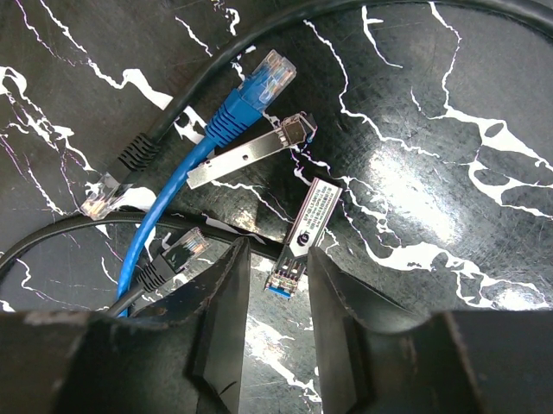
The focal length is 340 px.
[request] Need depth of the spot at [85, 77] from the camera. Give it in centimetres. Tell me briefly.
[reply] Close to 15.0 centimetres.
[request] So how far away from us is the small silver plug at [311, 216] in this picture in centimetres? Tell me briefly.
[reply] Looks like 14.9 centimetres.
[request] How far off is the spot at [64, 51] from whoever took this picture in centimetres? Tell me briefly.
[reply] Depth: 14.7 centimetres.
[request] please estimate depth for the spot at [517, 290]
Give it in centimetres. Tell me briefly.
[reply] Around 15.8 centimetres.
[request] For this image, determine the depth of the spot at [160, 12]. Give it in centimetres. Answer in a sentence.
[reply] I'd estimate 13.6 centimetres.
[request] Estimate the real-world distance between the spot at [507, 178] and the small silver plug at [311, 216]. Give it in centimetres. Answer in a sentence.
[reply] That's roughly 8.4 centimetres.
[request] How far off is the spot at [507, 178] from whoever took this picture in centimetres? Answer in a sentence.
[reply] That's 14.0 centimetres.
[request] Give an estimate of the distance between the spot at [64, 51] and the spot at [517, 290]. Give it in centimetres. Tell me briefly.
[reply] Around 23.3 centimetres.
